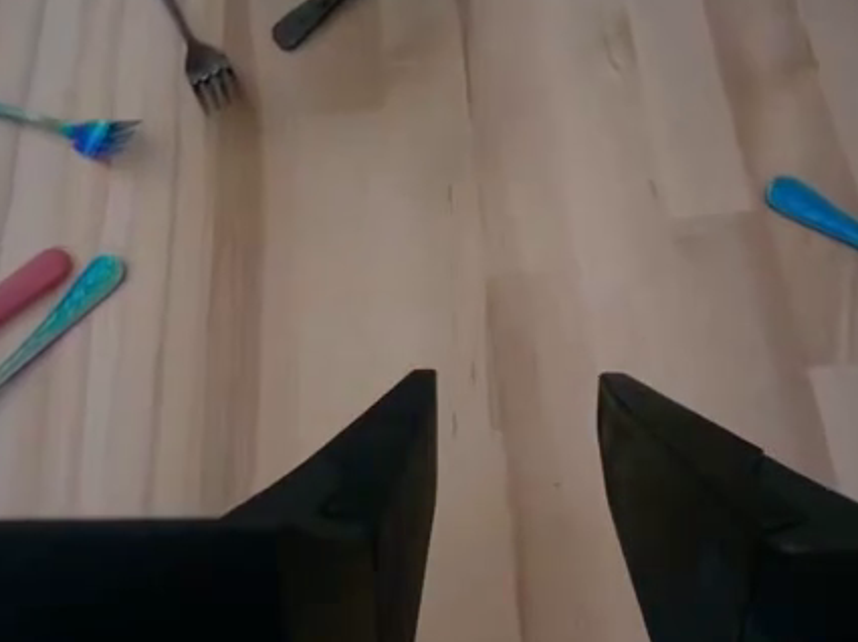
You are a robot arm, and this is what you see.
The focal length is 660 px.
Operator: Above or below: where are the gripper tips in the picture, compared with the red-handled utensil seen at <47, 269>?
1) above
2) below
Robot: 2
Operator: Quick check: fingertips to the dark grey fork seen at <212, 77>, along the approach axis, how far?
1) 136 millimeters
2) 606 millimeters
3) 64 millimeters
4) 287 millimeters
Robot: 4
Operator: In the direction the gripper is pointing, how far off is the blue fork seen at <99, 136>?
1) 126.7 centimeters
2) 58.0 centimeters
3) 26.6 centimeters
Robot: 3
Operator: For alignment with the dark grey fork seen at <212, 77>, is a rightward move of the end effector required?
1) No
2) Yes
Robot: 1
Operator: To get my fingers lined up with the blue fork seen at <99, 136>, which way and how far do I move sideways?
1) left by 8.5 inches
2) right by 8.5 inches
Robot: 1
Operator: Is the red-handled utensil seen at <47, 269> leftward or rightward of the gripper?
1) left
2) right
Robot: 1
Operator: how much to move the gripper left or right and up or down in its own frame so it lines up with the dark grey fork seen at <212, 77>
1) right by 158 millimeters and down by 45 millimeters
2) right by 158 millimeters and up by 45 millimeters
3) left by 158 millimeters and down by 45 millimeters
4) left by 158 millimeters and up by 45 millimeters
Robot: 4
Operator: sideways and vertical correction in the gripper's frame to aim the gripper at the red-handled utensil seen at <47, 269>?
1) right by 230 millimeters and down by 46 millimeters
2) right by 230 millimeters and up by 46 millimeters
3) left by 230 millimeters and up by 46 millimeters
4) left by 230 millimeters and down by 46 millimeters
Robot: 4
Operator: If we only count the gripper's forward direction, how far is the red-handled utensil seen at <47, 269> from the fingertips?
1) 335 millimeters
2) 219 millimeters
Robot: 2
